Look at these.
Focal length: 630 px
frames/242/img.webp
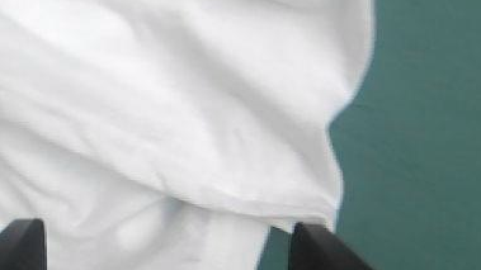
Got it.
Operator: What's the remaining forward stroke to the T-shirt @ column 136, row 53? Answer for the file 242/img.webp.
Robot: 18.1 cm
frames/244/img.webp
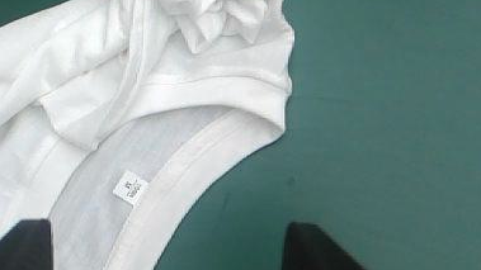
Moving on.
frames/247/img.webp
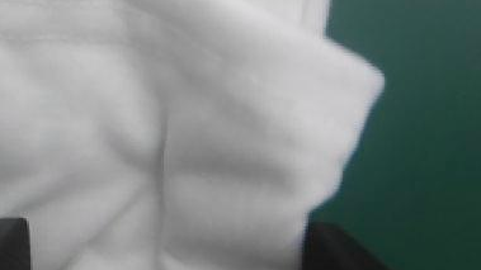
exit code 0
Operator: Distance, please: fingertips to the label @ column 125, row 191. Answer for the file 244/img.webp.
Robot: 23.2 cm
